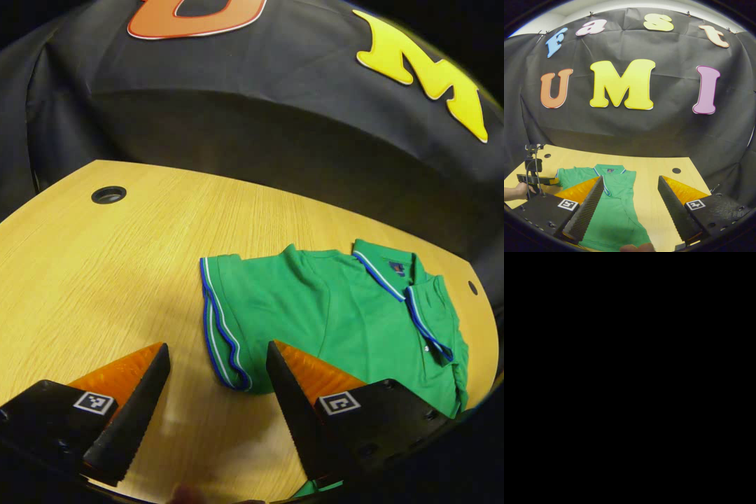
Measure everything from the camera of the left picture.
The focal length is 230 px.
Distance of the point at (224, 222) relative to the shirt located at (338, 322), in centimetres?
About 19.2 centimetres.
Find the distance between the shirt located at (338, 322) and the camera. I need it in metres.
Maybe 0.203 metres.
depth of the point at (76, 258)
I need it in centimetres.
About 17.9 centimetres.
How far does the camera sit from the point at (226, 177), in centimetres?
Somewhere near 38.5 centimetres.
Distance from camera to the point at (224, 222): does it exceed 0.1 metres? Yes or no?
Yes.
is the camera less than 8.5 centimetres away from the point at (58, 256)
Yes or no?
No.
